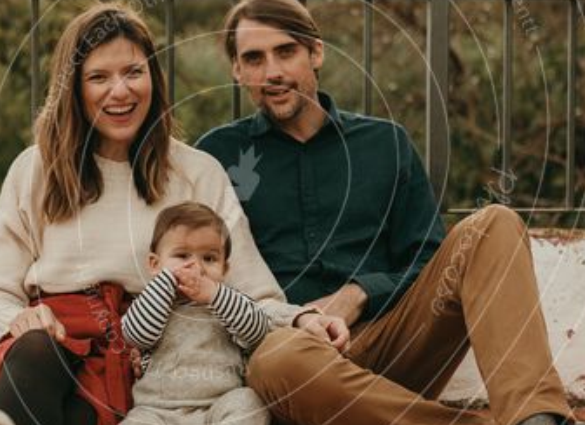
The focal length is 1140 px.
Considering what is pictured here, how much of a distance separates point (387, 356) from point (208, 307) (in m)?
0.51

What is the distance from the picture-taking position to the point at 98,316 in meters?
2.79

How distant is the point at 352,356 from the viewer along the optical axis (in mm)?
3015

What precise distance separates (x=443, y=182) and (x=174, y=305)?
136cm

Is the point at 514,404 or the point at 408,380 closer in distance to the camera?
the point at 514,404

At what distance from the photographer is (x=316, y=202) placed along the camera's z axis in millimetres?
3169

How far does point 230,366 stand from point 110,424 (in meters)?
0.34

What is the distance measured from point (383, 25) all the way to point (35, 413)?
4.65 meters

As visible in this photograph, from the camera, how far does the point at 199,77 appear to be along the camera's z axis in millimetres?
6349

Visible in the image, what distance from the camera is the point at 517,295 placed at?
2680 millimetres

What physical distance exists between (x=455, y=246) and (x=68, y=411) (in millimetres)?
1023

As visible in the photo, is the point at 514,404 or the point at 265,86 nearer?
the point at 514,404

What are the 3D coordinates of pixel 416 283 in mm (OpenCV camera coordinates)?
(322, 184, 2984)

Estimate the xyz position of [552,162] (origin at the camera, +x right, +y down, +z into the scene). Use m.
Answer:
(1.56, -0.30, 6.95)

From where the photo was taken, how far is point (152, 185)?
293cm

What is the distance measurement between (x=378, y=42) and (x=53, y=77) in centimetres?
400

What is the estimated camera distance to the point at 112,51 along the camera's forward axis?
2869 millimetres

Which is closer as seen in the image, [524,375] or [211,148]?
[524,375]

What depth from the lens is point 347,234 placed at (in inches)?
124

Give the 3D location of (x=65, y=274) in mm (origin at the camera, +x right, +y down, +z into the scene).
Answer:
(-574, 156, 2854)

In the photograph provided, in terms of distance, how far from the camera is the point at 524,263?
274 centimetres
